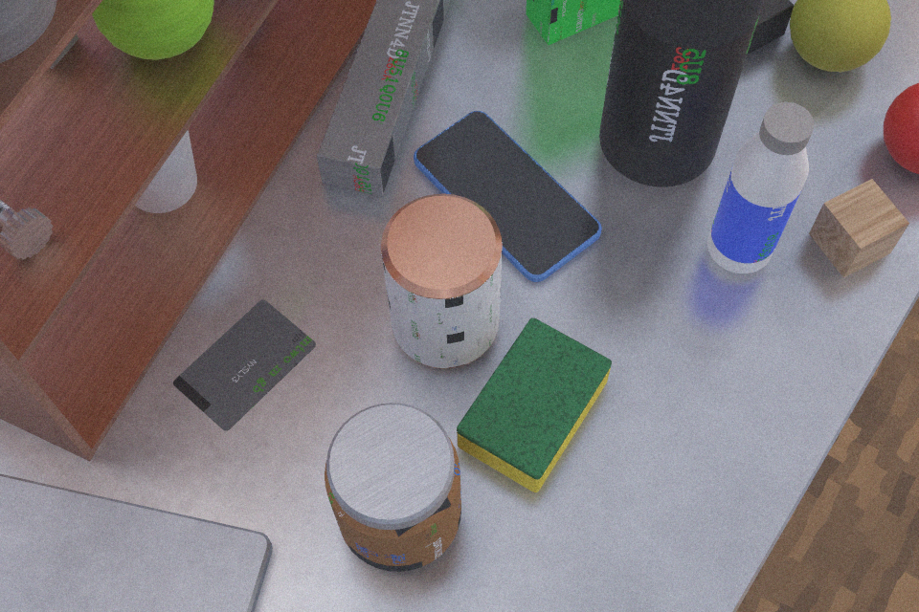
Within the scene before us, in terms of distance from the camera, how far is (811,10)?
2.835 feet

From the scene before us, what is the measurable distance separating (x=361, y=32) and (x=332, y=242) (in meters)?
0.187

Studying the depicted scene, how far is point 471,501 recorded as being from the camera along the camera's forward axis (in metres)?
0.753

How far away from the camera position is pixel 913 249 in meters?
0.834

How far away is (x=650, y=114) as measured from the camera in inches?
31.10

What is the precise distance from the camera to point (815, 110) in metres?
0.891

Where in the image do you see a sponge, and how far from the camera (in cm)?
[533, 404], 74.9 cm

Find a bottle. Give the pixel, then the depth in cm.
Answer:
[762,190], 73.6 cm

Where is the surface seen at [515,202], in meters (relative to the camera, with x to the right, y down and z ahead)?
(0.040, -0.075, 0.847)

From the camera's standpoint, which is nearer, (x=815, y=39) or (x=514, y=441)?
(x=514, y=441)

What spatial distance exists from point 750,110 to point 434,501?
1.384 ft

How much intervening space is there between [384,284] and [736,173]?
25.2cm

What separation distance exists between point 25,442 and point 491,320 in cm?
31.8

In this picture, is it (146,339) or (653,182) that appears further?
(653,182)

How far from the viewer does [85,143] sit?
27.88 inches

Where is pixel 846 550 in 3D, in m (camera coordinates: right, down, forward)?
(0.446, 0.282, 1.354)

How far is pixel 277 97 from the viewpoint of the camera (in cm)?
89.5

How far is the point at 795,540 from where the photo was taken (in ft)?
4.460
